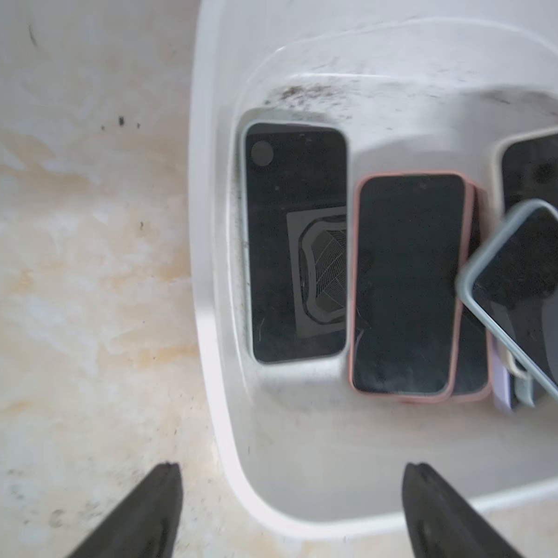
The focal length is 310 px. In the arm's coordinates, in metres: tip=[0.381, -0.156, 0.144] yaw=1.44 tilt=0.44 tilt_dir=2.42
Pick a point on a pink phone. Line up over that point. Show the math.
Pink phone: pixel (412, 212)
Where the gripper would land: (236, 352)
Offset right in the image ≈ 0.115 m
Offset up in the image ≈ 0.089 m
Image right, in the arm's axes = (cos(yaw), sin(yaw)) = (cos(1.44), sin(1.44)) = (0.130, 0.991)
Image up, in the arm's axes = (-sin(yaw), cos(yaw)) = (-0.991, 0.130)
Move = offset right * image right + offset up * image up = 0.115 * (0.130, 0.991) + 0.089 * (-0.991, 0.130) = (-0.073, 0.126) m
New position = tip + move = (0.381, -0.156) + (-0.073, 0.126) = (0.308, -0.030) m
Distance to move = sqrt((-0.073)^2 + 0.126^2) = 0.146 m
Lined up before moving (within 0.02 m)? 0.146 >= 0.02, so no
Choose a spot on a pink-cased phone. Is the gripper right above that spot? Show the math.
Pink-cased phone: pixel (388, 179)
Where the gripper would land: (236, 352)
Offset right in the image ≈ 0.097 m
Offset up in the image ≈ 0.108 m
Image right, in the arm's axes = (cos(yaw), sin(yaw)) = (cos(1.44), sin(1.44)) = (0.130, 0.991)
Image up, in the arm's axes = (-sin(yaw), cos(yaw)) = (-0.991, 0.130)
Move = offset right * image right + offset up * image up = 0.097 * (0.130, 0.991) + 0.108 * (-0.991, 0.130) = (-0.094, 0.110) m
New position = tip + move = (0.381, -0.156) + (-0.094, 0.110) = (0.287, -0.046) m
Distance to move = sqrt((-0.094)^2 + 0.110^2) = 0.145 m
Lined up (within 0.02 m)? 0.145 >= 0.02, so no
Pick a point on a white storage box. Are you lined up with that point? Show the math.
White storage box: pixel (378, 68)
Where the gripper would land: (236, 352)
Offset right in the image ≈ 0.094 m
Offset up in the image ≈ 0.176 m
Image right, in the arm's axes = (cos(yaw), sin(yaw)) = (cos(1.44), sin(1.44)) = (0.130, 0.991)
Image up, in the arm's axes = (-sin(yaw), cos(yaw)) = (-0.991, 0.130)
Move = offset right * image right + offset up * image up = 0.094 * (0.130, 0.991) + 0.176 * (-0.991, 0.130) = (-0.162, 0.116) m
New position = tip + move = (0.381, -0.156) + (-0.162, 0.116) = (0.219, -0.040) m
Distance to move = sqrt((-0.162)^2 + 0.116^2) = 0.199 m
Lined up (within 0.02 m)? 0.199 >= 0.02, so no
